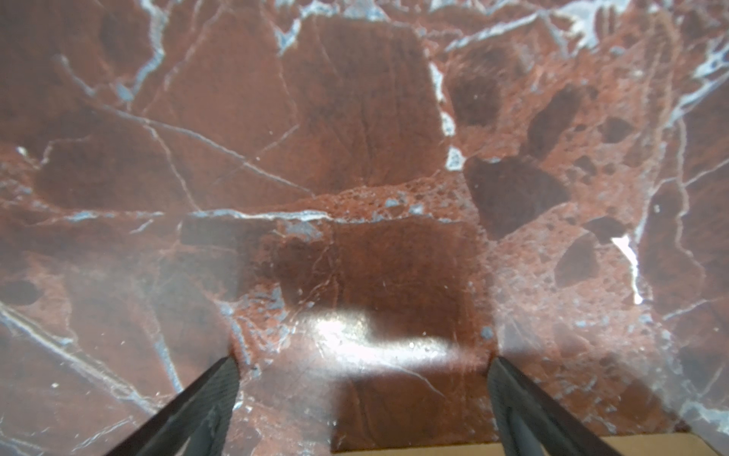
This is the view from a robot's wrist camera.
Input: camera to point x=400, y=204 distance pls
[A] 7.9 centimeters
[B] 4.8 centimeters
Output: A
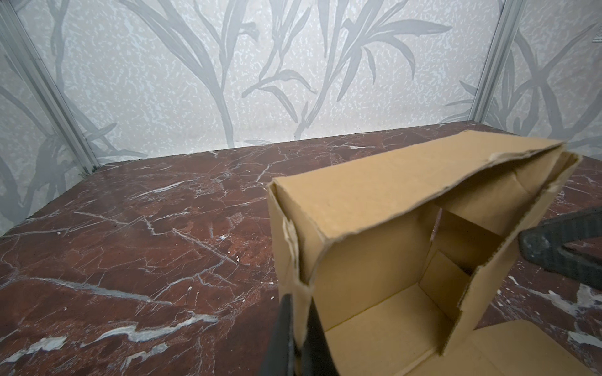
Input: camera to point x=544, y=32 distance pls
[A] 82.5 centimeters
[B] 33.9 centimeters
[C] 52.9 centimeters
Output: C
